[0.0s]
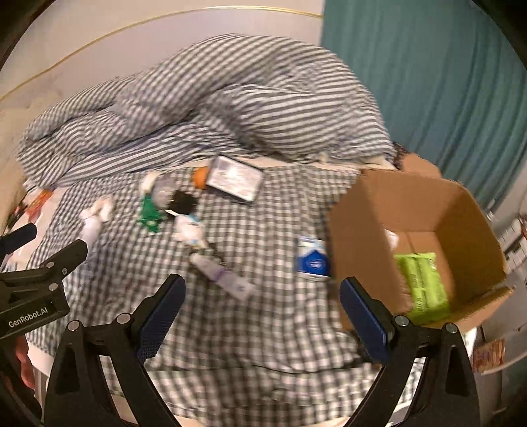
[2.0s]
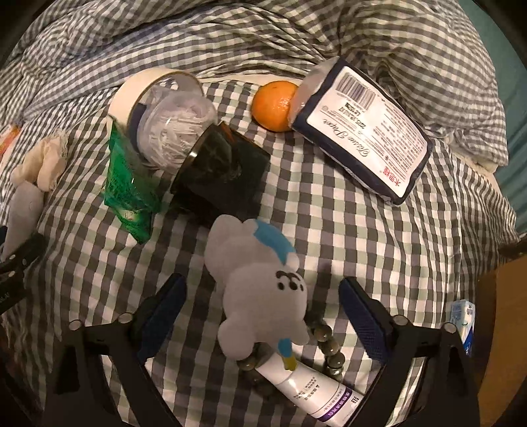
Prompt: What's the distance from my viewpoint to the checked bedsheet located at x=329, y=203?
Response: Roughly 15.5 cm from the viewpoint.

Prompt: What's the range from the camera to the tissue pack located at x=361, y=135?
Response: Estimated at 13.2 cm.

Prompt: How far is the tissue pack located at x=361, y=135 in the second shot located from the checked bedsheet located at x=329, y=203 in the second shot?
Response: Close to 6.1 cm.

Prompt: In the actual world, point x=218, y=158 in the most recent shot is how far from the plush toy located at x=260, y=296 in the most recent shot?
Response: Straight line: 8.3 cm.

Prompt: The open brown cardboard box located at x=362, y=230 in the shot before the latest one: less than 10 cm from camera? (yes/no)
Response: no

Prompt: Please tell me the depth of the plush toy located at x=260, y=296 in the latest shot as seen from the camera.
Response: Looks like 8.0 cm.

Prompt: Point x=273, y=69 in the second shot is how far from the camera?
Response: Around 23.7 cm.

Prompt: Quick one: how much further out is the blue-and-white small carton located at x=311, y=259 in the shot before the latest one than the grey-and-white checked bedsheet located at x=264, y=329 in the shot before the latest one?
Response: Depth difference is 5.7 cm.

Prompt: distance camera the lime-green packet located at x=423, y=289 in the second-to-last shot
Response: Close to 25.1 cm.

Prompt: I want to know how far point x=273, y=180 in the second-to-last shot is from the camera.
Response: It's 48.8 cm away.

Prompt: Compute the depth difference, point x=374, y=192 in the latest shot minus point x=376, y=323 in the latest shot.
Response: Approximately 8.6 cm.

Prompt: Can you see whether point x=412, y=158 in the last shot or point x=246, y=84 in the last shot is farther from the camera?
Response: point x=246, y=84 in the last shot

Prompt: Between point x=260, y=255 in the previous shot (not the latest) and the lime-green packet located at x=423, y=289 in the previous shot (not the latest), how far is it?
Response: Close to 30.0 cm.

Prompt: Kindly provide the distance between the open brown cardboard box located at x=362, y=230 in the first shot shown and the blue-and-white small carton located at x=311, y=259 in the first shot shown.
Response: Close to 10.6 cm.

